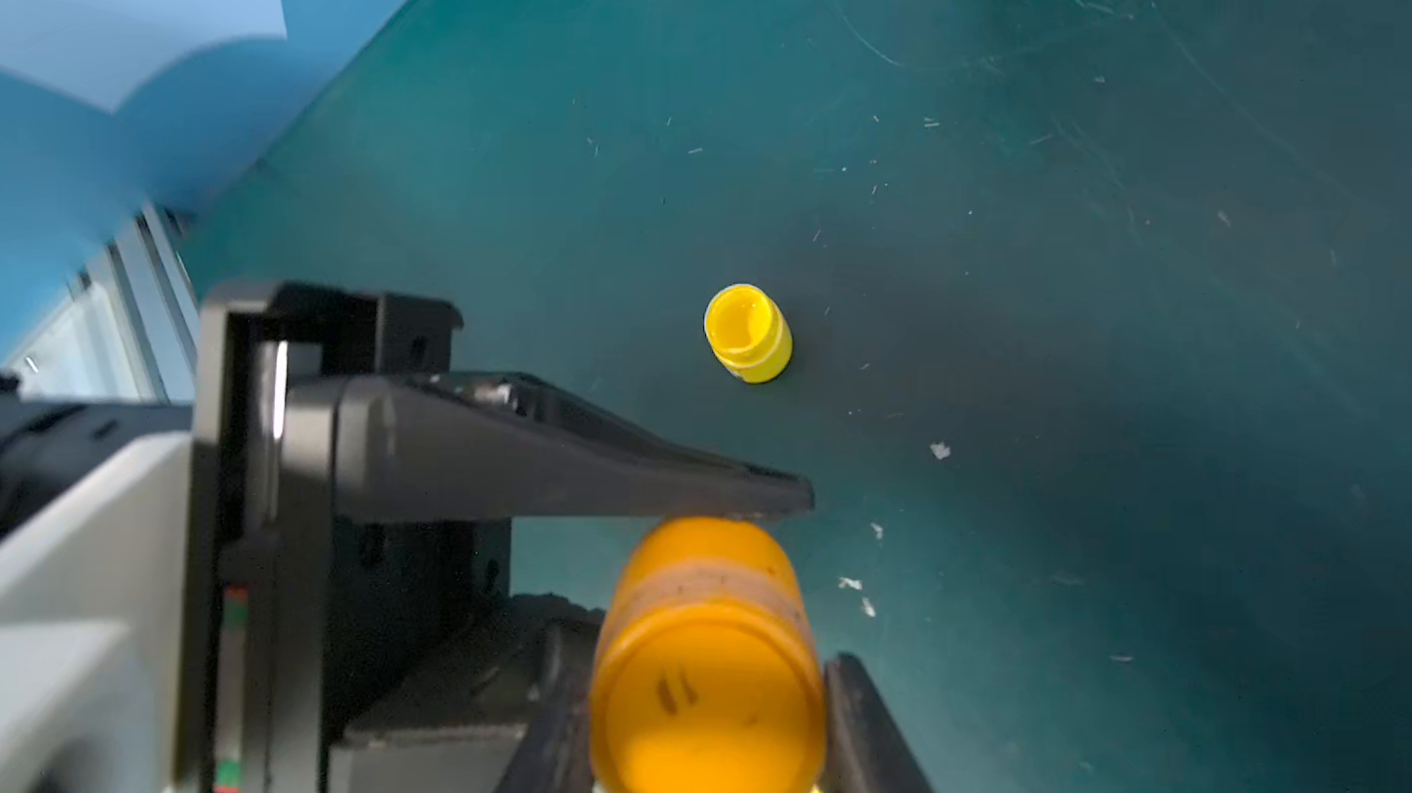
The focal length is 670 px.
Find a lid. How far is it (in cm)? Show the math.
Pixel: (709, 710)
Edges: (593, 727), (824, 720)
Span in the image = sqrt((824 - 593)^2 + (727 - 720)^2) = 231 px
Actual span ≈ 2.9 cm
Distance from the camera = focal length * actual span / span in the image = 670 * 2.9 / 231 = 8.4 cm
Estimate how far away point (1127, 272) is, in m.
0.27
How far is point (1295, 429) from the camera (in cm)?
23.0
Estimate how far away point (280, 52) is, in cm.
49.7
